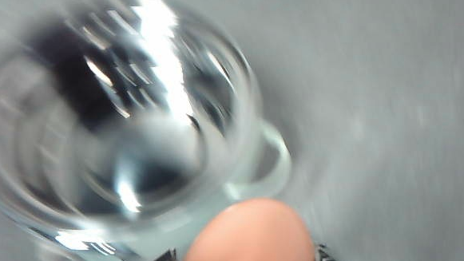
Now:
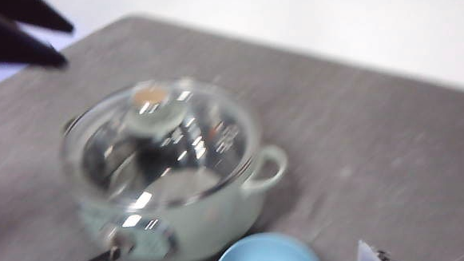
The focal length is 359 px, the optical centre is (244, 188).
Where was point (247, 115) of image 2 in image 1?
[245, 76]
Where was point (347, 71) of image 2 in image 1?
out of view
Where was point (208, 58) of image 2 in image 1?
out of view
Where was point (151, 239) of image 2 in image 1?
[114, 259]
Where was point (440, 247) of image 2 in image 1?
[456, 241]
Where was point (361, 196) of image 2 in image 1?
[376, 165]
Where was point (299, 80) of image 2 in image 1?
out of view
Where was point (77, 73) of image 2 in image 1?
out of view
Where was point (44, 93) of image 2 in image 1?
out of view
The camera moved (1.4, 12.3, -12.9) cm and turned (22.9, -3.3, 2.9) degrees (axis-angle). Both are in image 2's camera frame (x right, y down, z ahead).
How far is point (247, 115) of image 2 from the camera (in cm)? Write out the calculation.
Same point in image 1: (245, 76)
Lens distortion: small
With the camera's turn undone = (245, 76) rotated by (-22.9, 3.3, -2.9) degrees = (264, 223)
Parallax in y = 223 - 115 = 108 px
Pixels from centre = 223 - 188 = 35 px
Depth = (focal length · move down - pixels from centre · move ahead) / parallax = (359 · 12.3 - 35 · (-12.9)) / 108 = (4415.7 - (-451.5)) / 108 = 4867.2 / 108 = 45.1 cm
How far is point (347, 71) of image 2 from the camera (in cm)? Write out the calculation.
Same point in image 1: out of view, so can't triangulate
Depth ≈ 76.3 cm
